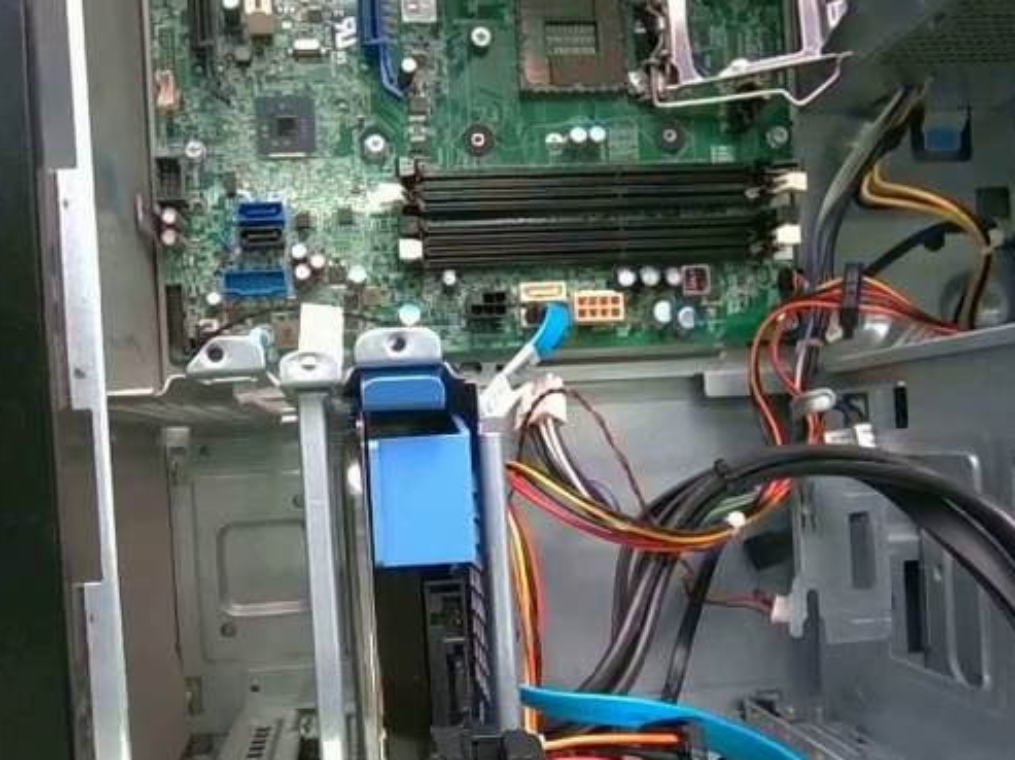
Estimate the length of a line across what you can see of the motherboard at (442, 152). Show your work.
Physical size ≈ 24.4 cm
Edges: (155, 156), (789, 148)
Size in the image = √((789 − 155)² + (156 − 148)²) = 634 px
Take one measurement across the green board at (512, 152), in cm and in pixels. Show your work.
Physical size ≈ 24.3 cm
Edges: (160, 155), (788, 151)
Size in the image = √((788 − 160)² + (155 − 151)²) = 628 px
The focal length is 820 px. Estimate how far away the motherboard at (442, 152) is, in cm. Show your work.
Depth = focal length × physical size / size in the image = 820 × 24.4 / 634 = 31.6 cm
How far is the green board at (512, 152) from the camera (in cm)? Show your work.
Depth = focal length × physical size / size in the image = 820 × 24.3 / 628 = 31.7 cm
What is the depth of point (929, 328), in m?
0.28
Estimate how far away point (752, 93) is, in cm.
30.7
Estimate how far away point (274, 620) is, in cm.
32.0
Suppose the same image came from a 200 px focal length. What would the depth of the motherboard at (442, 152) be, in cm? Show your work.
Depth = focal length × physical size / size in the image = 200 × 24.4 / 634 = 7.7 cm
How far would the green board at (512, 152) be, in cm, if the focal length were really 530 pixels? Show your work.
Depth = focal length × physical size / size in the image = 530 × 24.3 / 628 = 20.5 cm
